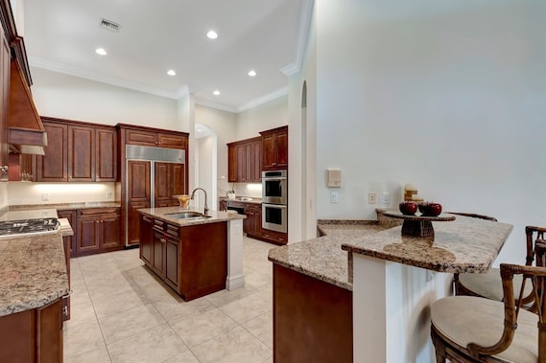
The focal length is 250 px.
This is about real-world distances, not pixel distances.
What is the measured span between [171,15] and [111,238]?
3882 millimetres

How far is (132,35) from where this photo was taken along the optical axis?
3605mm

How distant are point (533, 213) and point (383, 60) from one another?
1.92m

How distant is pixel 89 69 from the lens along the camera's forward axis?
4565 millimetres

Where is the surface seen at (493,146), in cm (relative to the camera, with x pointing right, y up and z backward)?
(197, 32, -236)

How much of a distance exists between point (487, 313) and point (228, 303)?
7.44 feet

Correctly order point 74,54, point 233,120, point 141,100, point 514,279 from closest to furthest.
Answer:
1. point 514,279
2. point 74,54
3. point 141,100
4. point 233,120

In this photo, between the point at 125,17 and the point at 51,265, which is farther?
the point at 125,17

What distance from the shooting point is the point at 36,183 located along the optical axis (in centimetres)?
416

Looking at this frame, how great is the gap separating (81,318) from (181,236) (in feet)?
3.96

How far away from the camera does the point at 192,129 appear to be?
18.6 ft

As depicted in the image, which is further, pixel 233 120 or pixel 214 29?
pixel 233 120

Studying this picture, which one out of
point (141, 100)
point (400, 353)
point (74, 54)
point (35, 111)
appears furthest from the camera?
point (141, 100)

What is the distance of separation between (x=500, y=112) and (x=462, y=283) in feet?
5.45

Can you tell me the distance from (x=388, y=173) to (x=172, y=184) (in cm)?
427

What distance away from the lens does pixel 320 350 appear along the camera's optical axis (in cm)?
126

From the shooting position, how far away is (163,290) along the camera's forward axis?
3.00 meters

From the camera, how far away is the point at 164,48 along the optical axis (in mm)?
3956

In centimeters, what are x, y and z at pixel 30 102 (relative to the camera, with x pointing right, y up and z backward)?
(-237, 77, -231)

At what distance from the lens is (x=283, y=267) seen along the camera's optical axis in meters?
1.45

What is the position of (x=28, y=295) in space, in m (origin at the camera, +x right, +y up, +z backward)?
(-0.88, -0.41, -0.86)

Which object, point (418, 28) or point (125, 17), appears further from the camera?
point (125, 17)

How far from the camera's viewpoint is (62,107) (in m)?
4.44
